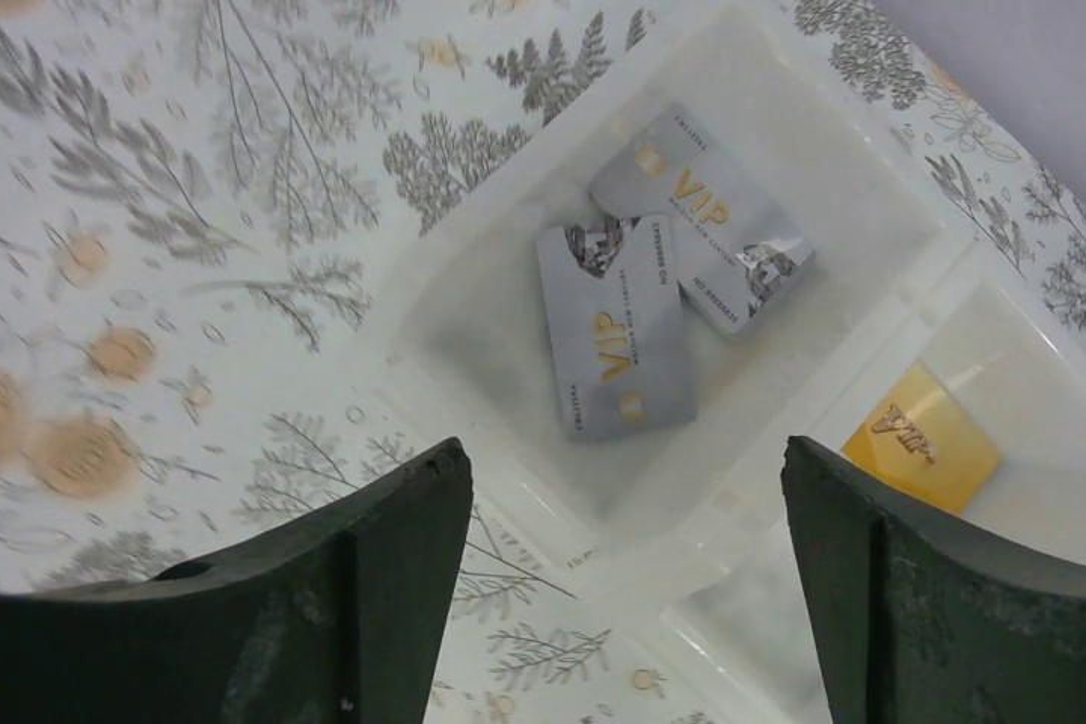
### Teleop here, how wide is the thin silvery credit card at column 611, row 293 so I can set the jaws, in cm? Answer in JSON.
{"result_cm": 5.4}

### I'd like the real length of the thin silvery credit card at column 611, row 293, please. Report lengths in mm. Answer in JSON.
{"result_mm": 84}

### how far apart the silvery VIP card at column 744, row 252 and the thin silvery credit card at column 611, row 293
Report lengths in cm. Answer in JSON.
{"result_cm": 5.9}

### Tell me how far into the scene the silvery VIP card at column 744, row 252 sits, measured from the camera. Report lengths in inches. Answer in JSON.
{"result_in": 10.8}

